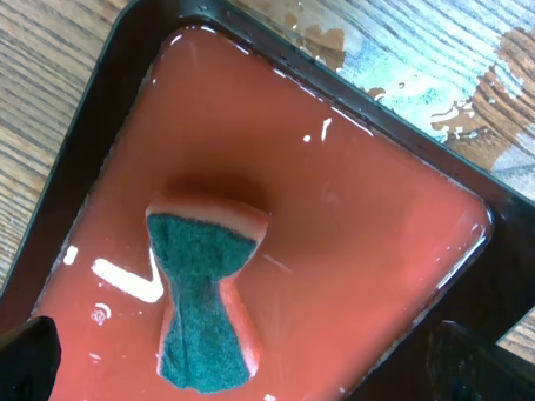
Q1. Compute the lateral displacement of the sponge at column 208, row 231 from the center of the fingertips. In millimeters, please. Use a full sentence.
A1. Relative to the jaws, the side-to-side position of the sponge at column 208, row 231 is 14 millimeters to the left.

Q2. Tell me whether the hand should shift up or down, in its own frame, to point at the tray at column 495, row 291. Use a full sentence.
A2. In the gripper's own frame, pointing straight at the tray at column 495, row 291 requires the gripper to move down.

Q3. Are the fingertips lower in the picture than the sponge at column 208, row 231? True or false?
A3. True.

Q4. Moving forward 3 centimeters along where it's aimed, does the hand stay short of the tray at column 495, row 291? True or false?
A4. True

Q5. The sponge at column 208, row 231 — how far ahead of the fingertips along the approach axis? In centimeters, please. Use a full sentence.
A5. Only counting the approach direction, the sponge at column 208, row 231 is forward of the fingertip plane by 6.8 centimeters.

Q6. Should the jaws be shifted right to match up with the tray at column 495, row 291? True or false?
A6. True

